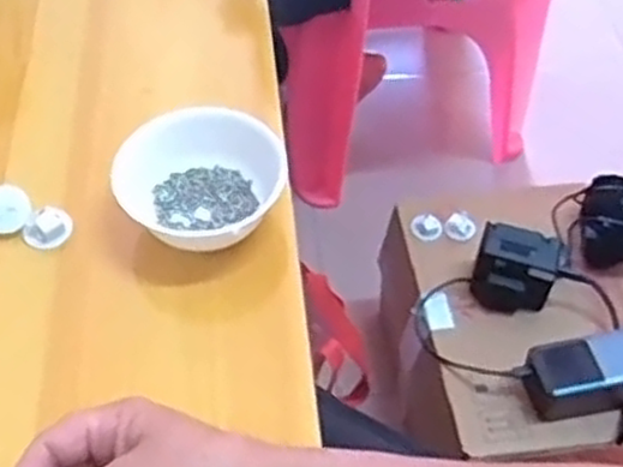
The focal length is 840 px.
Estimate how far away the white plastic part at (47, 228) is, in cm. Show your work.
Edge pixels: (23, 228), (73, 228)
Actual span: about 3.5 cm
Span in the image = 73 - 23 = 50 px
Distance from the camera = focal length * actual span / span in the image = 840 * 3.5 / 50 = 58.8 cm
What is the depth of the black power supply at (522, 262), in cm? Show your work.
Edge pixels: (526, 229), (505, 313)
Actual span: about 8.8 cm
Span in the image = sqrt((526 - 505)^2 + (313 - 229)^2) = 87 px
Distance from the camera = focal length * actual span / span in the image = 840 * 8.8 / 87 = 85.0 cm
